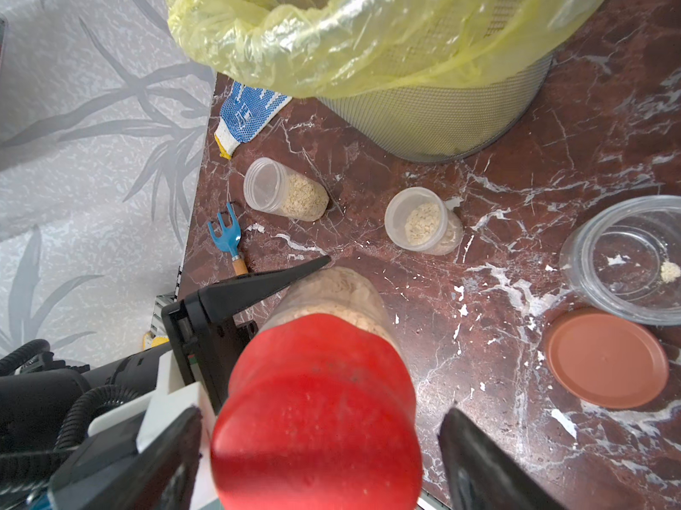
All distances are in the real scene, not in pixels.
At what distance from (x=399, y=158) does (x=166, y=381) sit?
0.364m

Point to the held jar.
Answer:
(340, 296)

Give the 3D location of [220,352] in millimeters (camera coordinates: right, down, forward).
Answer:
(-72, 54, 164)

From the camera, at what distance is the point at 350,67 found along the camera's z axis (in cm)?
14.5

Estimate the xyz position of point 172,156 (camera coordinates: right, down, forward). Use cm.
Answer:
(-40.1, -21.8, 65.4)

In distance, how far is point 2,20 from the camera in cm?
33.4

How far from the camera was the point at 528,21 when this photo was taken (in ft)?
0.552

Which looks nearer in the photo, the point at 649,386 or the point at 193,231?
the point at 649,386

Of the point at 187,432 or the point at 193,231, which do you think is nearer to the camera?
the point at 187,432

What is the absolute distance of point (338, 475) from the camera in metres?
0.075

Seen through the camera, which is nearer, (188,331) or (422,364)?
(188,331)

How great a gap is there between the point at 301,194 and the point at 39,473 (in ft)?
1.140

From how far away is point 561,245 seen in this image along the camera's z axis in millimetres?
319

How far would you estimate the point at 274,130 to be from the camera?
20.60 inches

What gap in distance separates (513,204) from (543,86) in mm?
121

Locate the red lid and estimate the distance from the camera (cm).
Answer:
[317, 441], 7.5 cm

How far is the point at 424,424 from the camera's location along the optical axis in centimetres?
37.6

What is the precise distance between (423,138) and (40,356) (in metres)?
0.341

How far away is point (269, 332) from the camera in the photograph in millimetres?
106
